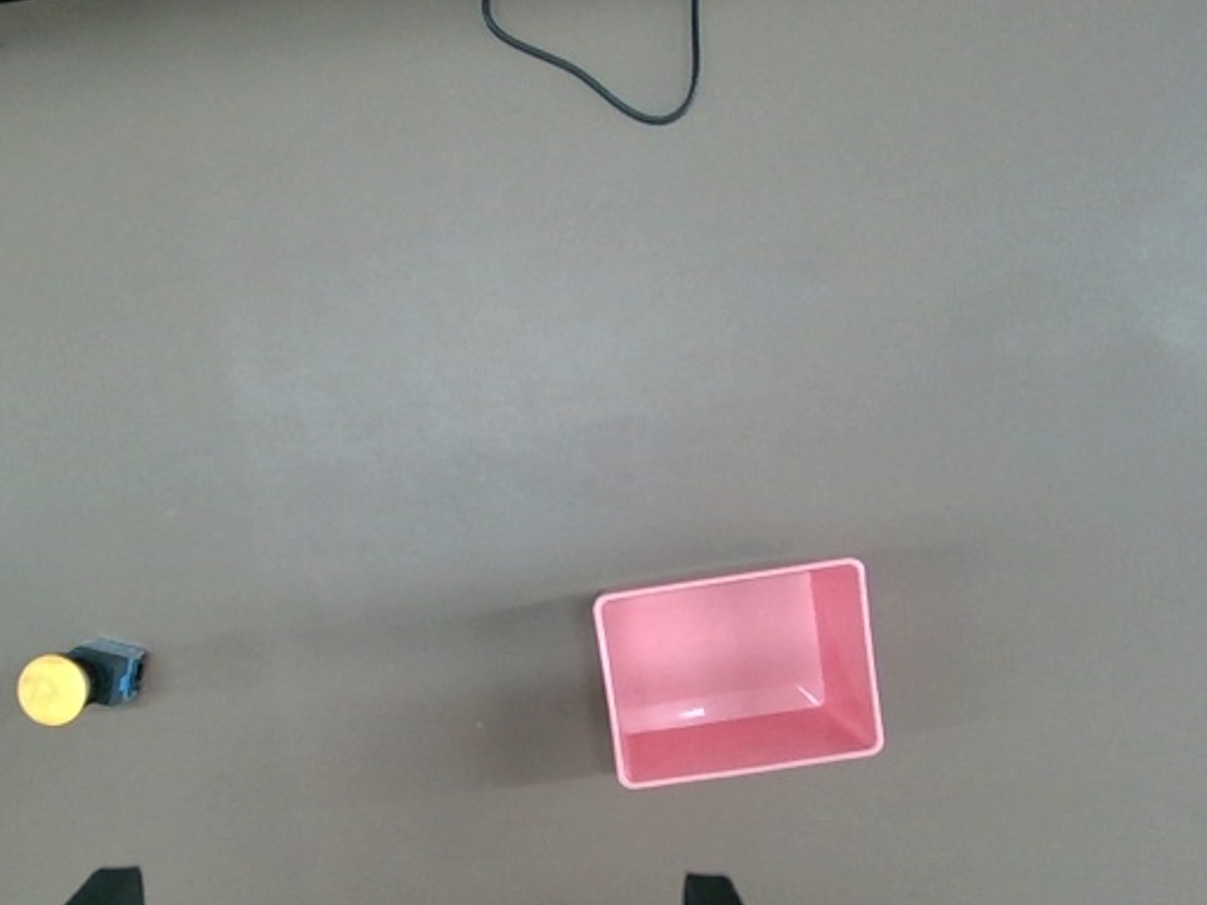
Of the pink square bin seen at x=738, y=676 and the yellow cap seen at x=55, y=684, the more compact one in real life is the yellow cap.
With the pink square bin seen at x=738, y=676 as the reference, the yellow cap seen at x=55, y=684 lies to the left in the picture.
